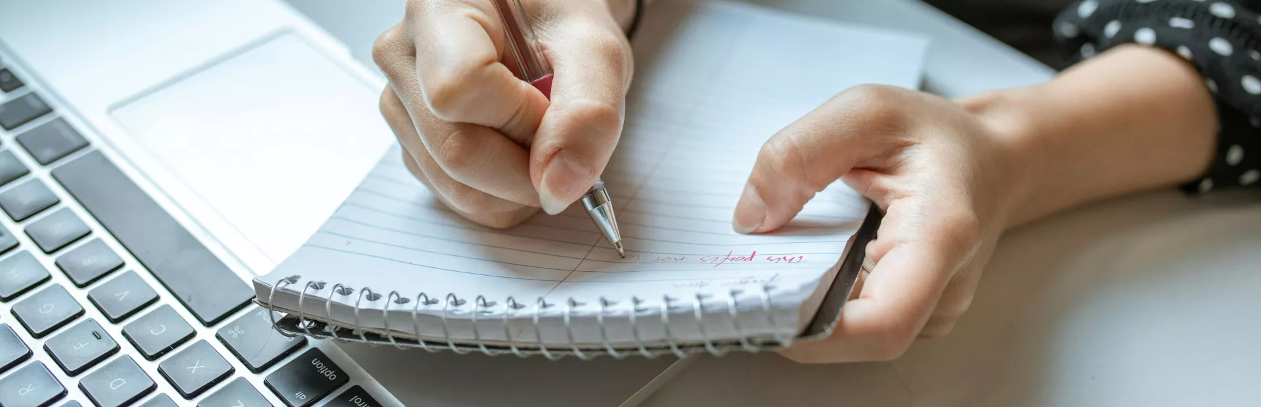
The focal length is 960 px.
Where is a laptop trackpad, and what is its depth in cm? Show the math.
Pixel: (259, 142)
Opposite edges: (127, 153), (390, 132)
Size in the image = √((390 − 127)² + (153 − 132)²) = 264 px
Actual size ≈ 9.6 cm
Distance from the camera = focal length × actual size / size in the image = 960 × 9.6 / 264 = 34.9 cm
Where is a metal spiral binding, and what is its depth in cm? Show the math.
Pixel: (536, 321)
Opposite edges: (271, 314), (789, 337)
Size in the image = √((789 − 271)² + (337 − 314)²) = 519 px
Actual size ≈ 13.2 cm
Distance from the camera = focal length × actual size / size in the image = 960 × 13.2 / 519 = 24.4 cm
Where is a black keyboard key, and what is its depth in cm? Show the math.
Pixel: (154, 239)
Opposite edges: (71, 161), (235, 310)
Size in the image = √((235 − 71)² + (310 − 161)²) = 222 px
Actual size ≈ 7.1 cm
Distance from the camera = focal length × actual size / size in the image = 960 × 7.1 / 222 = 30.7 cm
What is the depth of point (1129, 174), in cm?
35.1
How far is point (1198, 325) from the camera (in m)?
0.312
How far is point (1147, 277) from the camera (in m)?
0.328
